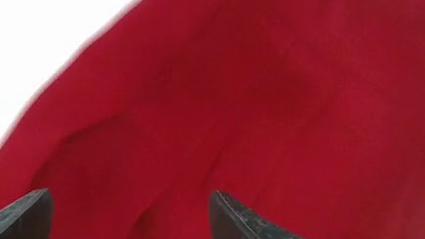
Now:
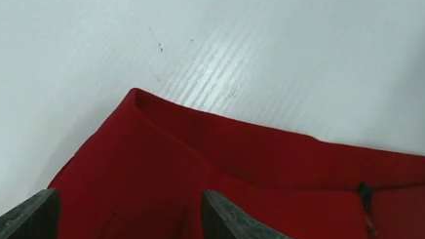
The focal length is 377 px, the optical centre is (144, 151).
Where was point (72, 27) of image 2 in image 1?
out of view
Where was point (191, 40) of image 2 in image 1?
out of view
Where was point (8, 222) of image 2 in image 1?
on the gripper
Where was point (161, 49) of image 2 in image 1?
out of view
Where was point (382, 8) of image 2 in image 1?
out of view
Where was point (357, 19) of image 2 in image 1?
out of view
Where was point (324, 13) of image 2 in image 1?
out of view
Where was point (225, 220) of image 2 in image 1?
on the gripper
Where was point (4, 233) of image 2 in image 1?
on the gripper
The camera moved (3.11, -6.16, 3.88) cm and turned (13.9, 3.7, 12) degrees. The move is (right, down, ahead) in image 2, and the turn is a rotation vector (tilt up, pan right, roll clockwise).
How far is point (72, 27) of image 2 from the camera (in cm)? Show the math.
Match in image 1: out of view, so can't triangulate
Depth by eye ~ 21.2 cm
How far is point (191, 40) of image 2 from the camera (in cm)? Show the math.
Match in image 1: out of view, so can't triangulate
Depth by eye ~ 21.6 cm
